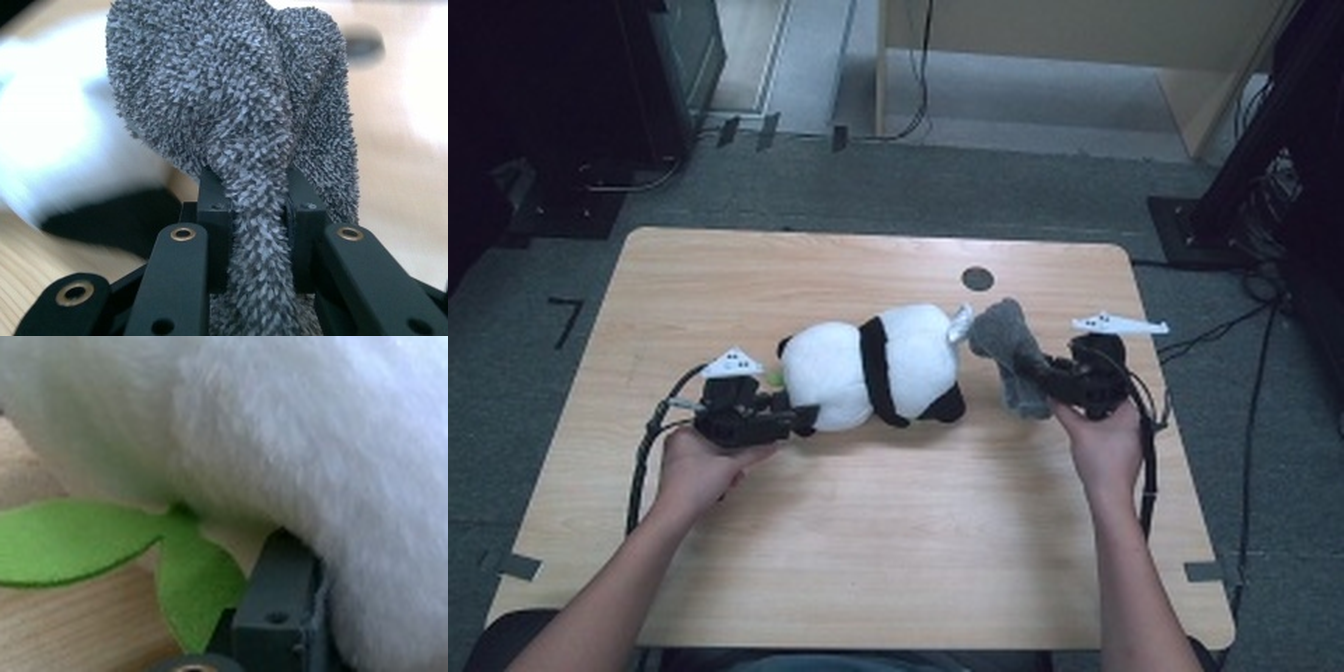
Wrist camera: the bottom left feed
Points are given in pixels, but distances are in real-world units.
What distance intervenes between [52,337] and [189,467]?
2.9cm

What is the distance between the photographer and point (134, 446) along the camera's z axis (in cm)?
11.5

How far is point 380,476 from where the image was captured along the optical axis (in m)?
0.093

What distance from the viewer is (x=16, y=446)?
7.09 inches

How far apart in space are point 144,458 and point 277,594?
4.6cm

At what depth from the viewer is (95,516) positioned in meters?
0.127

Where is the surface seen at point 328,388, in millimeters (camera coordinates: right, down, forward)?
(15, -16, 94)

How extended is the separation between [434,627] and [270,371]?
43mm

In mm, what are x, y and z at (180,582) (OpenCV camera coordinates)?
(-6, 12, 106)

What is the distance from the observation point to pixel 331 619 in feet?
0.292

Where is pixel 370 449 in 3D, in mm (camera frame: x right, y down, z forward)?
(21, -8, 93)

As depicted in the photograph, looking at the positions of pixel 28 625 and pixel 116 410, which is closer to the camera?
pixel 116 410

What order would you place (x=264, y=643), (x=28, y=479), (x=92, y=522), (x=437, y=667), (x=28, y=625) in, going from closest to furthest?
(x=264, y=643) < (x=437, y=667) < (x=92, y=522) < (x=28, y=625) < (x=28, y=479)

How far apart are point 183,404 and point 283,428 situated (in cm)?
1.7

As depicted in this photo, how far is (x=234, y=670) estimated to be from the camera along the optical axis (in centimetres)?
7.2

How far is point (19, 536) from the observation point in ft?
0.405

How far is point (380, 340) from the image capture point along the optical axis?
0.091m

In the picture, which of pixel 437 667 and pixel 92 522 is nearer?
pixel 437 667

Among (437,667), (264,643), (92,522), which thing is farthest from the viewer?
(92,522)

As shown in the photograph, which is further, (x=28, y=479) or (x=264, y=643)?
(x=28, y=479)

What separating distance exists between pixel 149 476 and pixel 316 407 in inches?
1.46

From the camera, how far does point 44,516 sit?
0.415 feet
